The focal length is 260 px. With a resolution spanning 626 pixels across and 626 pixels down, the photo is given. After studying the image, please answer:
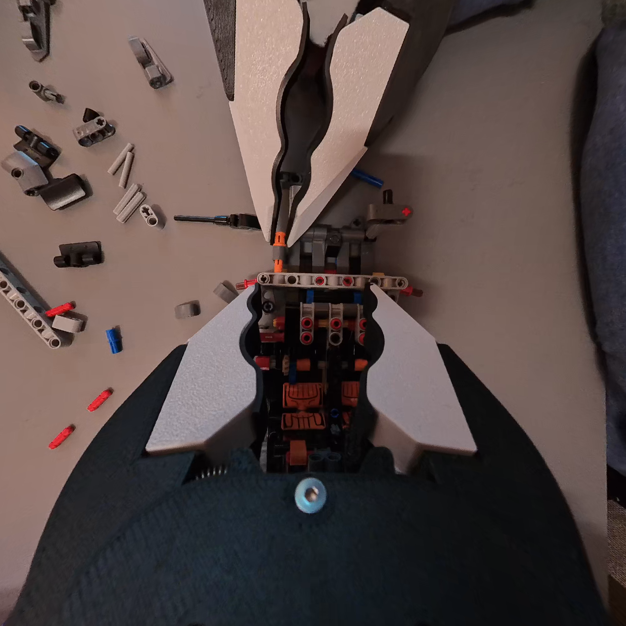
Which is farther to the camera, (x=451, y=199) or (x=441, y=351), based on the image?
(x=451, y=199)

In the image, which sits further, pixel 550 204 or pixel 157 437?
pixel 550 204

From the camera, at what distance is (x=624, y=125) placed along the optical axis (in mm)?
141

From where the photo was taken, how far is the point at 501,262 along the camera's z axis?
0.184 metres

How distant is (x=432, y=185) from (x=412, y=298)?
0.081 metres

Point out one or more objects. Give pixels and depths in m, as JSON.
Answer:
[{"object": "orange pin", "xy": [279, 266], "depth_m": 0.151}, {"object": "half-built lego model", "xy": [318, 338], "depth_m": 0.151}, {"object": "grey holed beam", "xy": [332, 280], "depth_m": 0.152}, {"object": "black axle", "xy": [210, 219], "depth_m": 0.172}, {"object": "blue pin", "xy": [113, 338], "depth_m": 0.166}]

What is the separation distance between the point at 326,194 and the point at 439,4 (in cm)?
7.5

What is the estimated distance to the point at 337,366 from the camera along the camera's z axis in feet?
0.476

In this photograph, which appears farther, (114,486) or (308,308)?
(308,308)

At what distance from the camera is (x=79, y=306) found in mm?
171

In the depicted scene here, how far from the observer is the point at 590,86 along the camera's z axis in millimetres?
190

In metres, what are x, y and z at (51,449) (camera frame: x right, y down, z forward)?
(-0.167, 0.087, 0.167)

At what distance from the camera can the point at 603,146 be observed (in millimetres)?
151

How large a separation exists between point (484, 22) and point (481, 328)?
21.9 centimetres

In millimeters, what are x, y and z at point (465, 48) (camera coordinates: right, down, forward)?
(109, -189, 187)

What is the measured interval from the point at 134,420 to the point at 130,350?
129 millimetres

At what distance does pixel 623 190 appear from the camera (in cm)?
14.1

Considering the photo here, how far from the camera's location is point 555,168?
18.8cm
